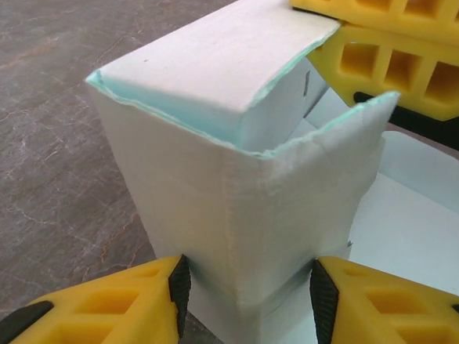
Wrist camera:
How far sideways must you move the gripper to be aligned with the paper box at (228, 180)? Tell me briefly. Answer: Roughly 0.4 cm left for the paper box.
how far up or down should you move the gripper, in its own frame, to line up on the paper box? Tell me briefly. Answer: Estimate: 4.4 cm up.
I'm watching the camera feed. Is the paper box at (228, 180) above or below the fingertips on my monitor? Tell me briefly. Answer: The paper box at (228, 180) appears above the fingertips in the photo.
